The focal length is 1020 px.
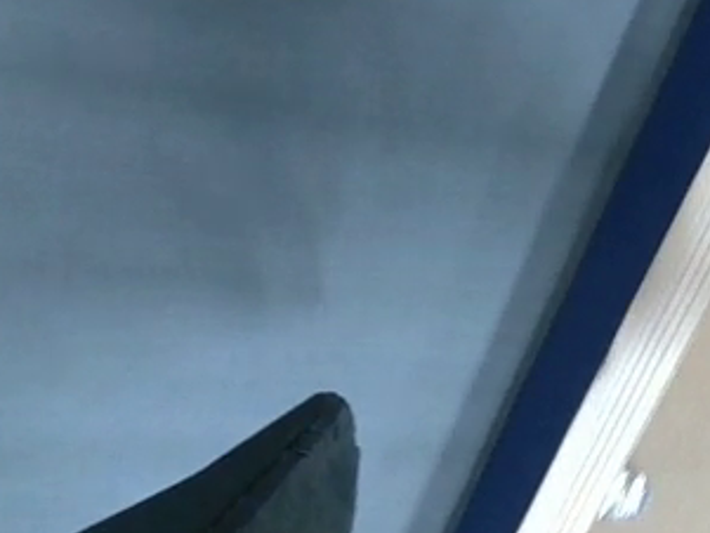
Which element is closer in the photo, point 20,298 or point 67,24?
point 67,24

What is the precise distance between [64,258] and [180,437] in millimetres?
39

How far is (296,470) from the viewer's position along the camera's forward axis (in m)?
0.12

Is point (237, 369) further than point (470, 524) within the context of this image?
No

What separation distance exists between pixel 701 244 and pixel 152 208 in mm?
86

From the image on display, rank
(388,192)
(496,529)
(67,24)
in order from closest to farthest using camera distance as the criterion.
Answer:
(67,24), (388,192), (496,529)

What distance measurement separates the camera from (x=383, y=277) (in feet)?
0.55

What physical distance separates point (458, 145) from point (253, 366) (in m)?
0.05

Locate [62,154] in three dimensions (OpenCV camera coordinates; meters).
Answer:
(-0.038, -0.015, 0.149)

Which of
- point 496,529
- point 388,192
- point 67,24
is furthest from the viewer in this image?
point 496,529

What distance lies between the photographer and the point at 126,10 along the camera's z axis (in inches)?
5.50

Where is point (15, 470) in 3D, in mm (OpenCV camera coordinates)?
(-53, 33, 178)

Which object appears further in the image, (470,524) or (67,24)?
(470,524)

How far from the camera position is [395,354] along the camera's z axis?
17.8 cm

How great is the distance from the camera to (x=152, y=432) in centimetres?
17.9

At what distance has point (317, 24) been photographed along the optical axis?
0.472 feet

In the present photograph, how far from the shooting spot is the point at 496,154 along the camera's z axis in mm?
159

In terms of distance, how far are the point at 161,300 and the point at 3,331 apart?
22 mm

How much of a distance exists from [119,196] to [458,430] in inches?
2.96

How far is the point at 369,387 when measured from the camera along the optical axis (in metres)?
0.18

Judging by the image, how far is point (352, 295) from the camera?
0.558ft

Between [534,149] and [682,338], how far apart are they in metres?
0.04

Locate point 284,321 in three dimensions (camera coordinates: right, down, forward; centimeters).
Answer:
(-1.0, 0.9, 17.1)
